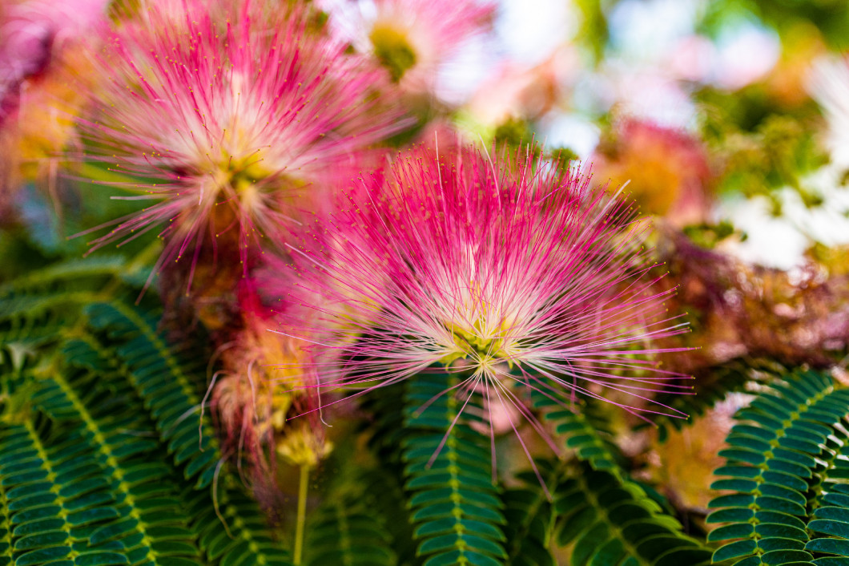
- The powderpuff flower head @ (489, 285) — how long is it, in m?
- That's around 0.05 meters.
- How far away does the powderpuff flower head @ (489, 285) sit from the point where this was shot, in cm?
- Close to 8 centimeters.
